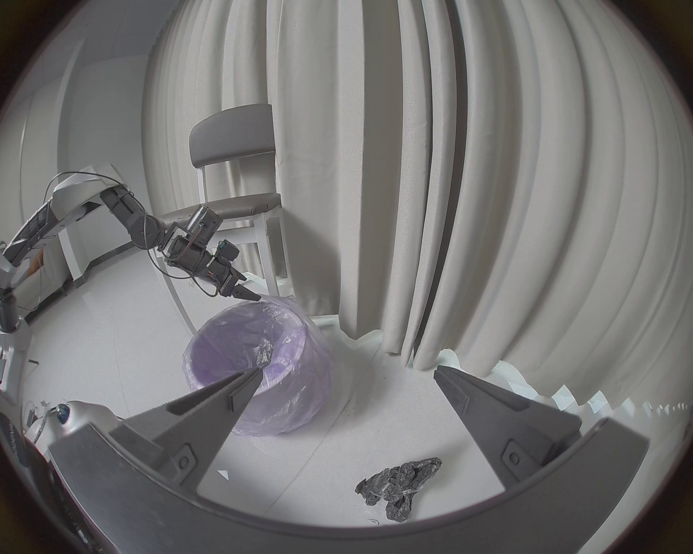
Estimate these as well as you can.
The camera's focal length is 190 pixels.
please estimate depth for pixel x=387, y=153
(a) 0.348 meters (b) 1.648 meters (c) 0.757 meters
(a) 0.348 meters
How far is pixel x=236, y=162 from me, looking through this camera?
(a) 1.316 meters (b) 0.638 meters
(b) 0.638 meters
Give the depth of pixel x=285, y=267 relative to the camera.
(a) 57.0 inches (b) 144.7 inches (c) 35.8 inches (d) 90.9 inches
(c) 35.8 inches
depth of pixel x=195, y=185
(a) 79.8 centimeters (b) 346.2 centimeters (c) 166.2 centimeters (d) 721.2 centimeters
(a) 79.8 centimeters
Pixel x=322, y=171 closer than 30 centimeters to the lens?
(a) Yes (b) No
(b) No
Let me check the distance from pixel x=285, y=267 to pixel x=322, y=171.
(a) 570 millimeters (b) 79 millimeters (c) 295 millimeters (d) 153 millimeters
(a) 570 millimeters
